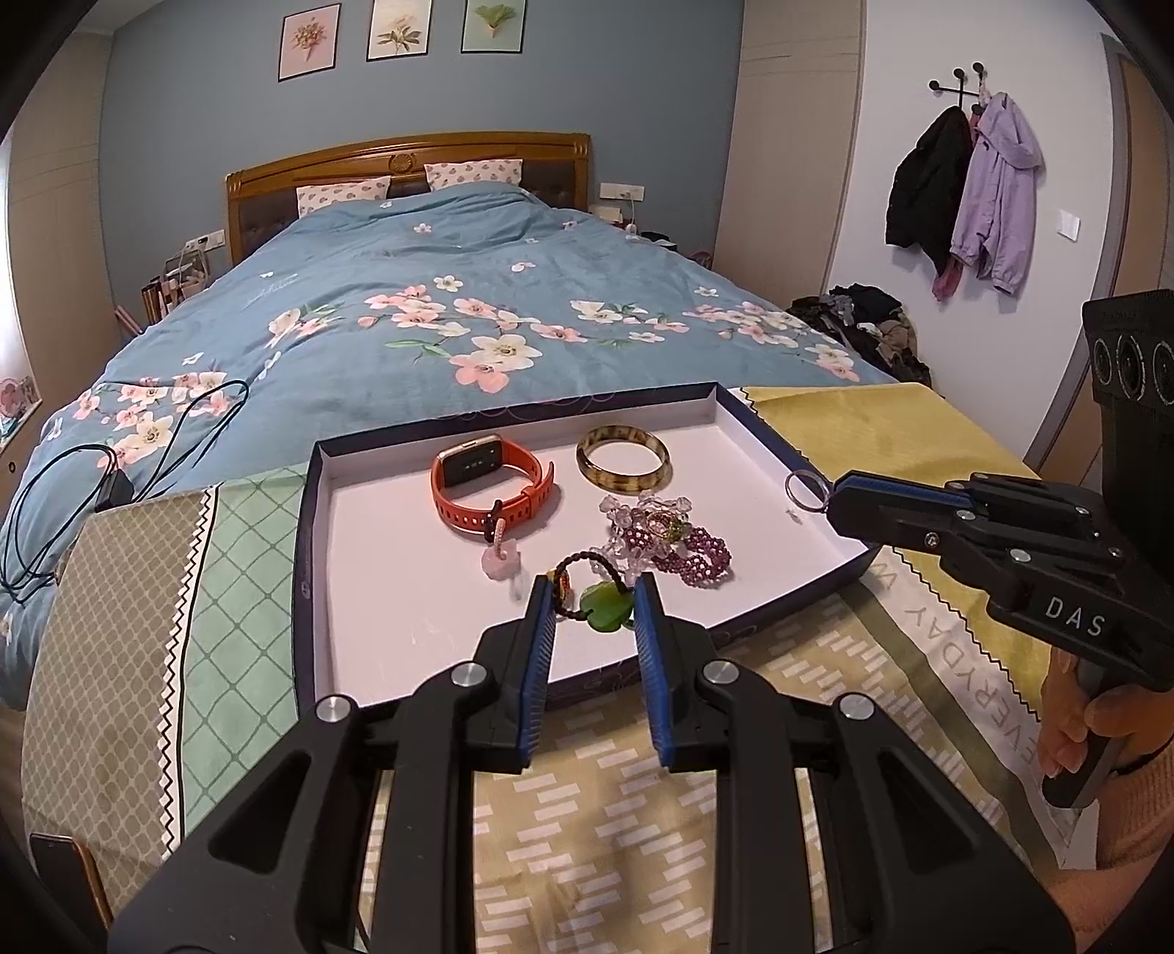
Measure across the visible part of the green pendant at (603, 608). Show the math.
Physical size ≈ 1.5 cm
Endpoints: (594, 630), (615, 584)
Apparent size = √((615 − 594)² + (630 − 584)²) = 51 px
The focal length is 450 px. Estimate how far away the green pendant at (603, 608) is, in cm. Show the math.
Depth = focal length × physical size / apparent size = 450 × 1.5 / 51 = 13.2 cm
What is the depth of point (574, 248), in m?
1.258
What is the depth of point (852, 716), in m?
0.062
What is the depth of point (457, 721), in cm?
6.8
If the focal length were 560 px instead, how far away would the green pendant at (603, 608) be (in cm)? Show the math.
Depth = focal length × physical size / apparent size = 560 × 1.5 / 51 = 16.5 cm
